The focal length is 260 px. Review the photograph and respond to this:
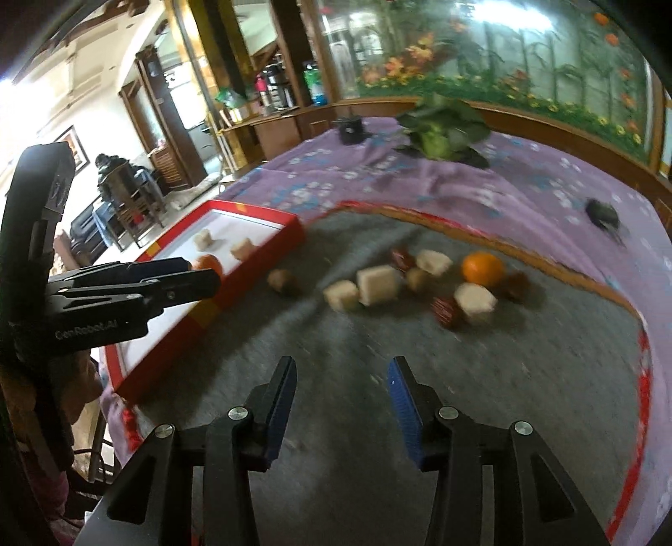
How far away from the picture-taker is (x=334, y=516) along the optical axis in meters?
0.114

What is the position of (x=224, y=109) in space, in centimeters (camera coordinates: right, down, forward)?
(-91.5, -151.4, 151.1)

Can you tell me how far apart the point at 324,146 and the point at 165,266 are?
0.497 meters

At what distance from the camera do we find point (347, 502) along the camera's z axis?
4.68 inches

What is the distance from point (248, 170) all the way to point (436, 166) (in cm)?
150.2

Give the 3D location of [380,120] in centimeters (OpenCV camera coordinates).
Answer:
(11.8, -50.6, 60.0)

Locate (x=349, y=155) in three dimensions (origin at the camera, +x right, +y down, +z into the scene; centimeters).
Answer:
(2.1, -28.7, 46.0)

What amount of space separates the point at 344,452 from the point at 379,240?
195mm

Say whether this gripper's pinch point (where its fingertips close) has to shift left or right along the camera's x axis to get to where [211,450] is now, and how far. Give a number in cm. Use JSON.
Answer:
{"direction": "left", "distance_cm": 3.7}

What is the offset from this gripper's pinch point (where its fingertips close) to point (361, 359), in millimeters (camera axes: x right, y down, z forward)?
(15, 7, 51)

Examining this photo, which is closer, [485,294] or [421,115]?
[485,294]

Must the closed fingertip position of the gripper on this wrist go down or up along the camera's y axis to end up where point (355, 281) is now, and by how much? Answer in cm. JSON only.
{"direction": "up", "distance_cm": 5.1}

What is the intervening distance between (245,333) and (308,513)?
0.503 ft

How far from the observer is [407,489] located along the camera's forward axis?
0.118 metres

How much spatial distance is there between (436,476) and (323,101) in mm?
1718

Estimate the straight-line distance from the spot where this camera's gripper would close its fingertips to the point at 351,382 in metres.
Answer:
0.047

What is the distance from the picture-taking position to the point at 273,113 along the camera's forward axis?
1.406 meters

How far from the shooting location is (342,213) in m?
0.302

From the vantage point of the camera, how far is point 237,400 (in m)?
0.175

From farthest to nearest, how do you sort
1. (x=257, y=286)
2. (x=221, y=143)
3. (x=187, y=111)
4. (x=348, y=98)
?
1. (x=187, y=111)
2. (x=221, y=143)
3. (x=348, y=98)
4. (x=257, y=286)

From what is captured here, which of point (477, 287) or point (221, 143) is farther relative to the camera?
point (221, 143)

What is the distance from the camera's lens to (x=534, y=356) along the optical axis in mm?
148

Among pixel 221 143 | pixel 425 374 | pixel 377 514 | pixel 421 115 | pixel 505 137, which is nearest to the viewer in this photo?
pixel 377 514

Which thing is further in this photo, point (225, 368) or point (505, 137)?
point (505, 137)

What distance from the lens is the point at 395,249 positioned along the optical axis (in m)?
0.232

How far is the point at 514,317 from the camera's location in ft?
0.562

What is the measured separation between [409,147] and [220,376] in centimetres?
46.0
